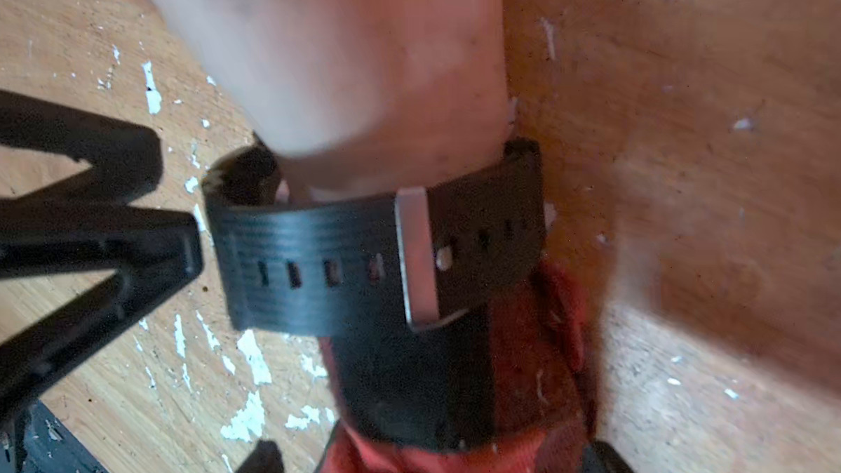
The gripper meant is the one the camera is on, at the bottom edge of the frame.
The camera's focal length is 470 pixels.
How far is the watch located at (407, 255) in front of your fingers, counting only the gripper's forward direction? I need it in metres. 0.014
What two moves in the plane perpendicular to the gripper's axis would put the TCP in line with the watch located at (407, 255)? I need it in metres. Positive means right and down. -0.006, -0.039
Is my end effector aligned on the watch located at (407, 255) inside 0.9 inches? No.
